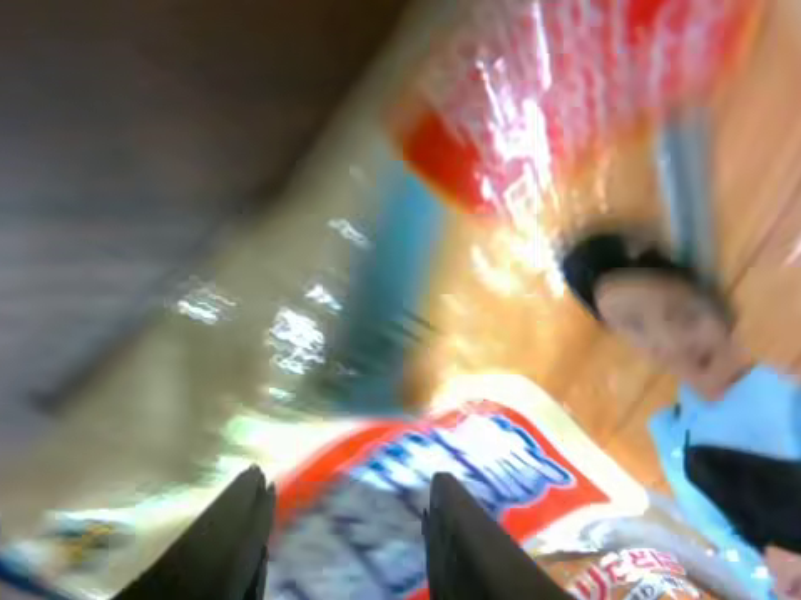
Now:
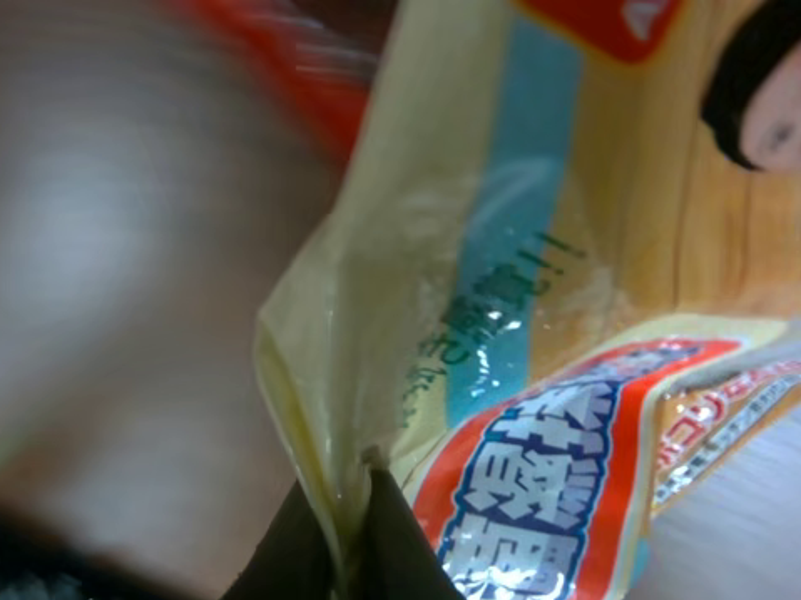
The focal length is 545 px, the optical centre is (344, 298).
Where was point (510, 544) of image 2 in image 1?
out of view
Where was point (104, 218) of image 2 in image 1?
out of view
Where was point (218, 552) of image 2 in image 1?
out of view
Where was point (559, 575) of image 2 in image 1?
out of view
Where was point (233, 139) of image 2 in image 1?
out of view
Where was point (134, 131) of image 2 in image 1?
out of view
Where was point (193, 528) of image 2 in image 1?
out of view
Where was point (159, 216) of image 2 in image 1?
out of view
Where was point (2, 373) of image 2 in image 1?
out of view
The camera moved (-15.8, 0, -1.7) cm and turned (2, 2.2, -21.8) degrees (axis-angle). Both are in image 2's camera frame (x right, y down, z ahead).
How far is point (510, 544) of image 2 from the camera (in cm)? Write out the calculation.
In image 1: out of view, so can't triangulate
Estimated depth: about 18.7 cm
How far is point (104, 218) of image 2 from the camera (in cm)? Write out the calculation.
In image 1: out of view, so can't triangulate
Estimated depth: about 21.6 cm
